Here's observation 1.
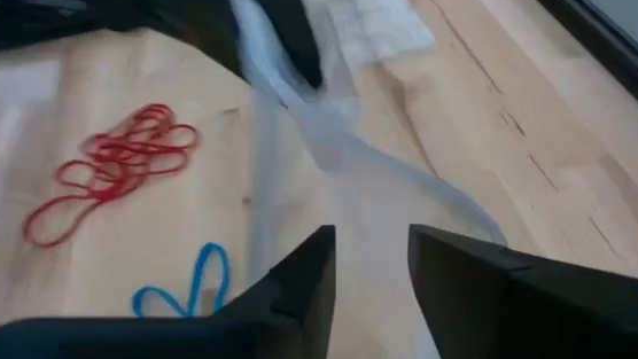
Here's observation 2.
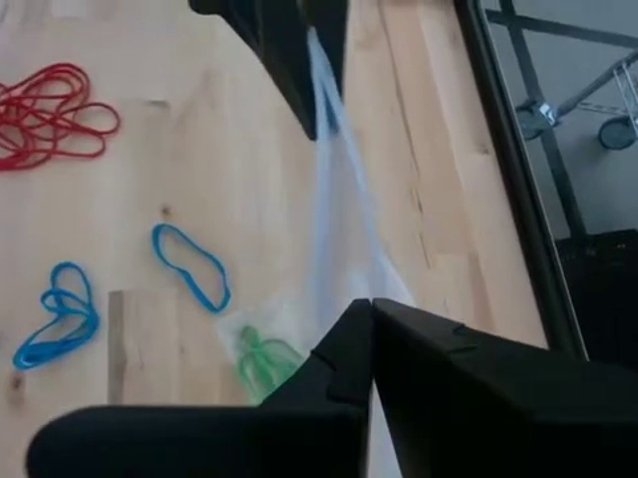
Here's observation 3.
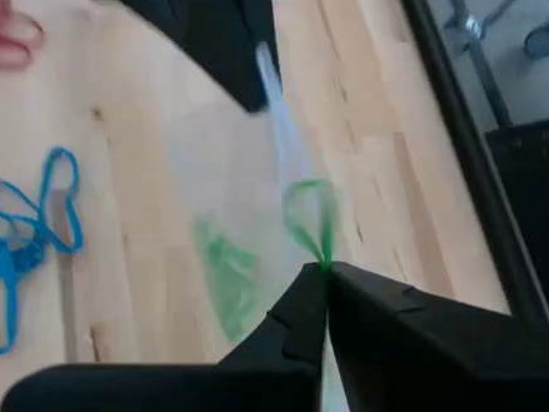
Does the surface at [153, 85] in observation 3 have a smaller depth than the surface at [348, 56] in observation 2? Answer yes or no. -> Yes.
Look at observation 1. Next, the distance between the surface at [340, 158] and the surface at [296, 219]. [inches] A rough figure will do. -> About 2 inches.
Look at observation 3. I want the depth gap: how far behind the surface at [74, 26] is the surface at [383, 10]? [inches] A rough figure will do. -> About 4 inches.
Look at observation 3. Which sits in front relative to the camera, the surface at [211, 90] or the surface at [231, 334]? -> The surface at [231, 334].
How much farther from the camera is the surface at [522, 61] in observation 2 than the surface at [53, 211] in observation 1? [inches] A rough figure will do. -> 52 inches.
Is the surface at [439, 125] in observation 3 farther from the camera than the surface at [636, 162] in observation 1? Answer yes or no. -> Yes.
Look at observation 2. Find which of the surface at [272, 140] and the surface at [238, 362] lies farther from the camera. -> The surface at [272, 140].
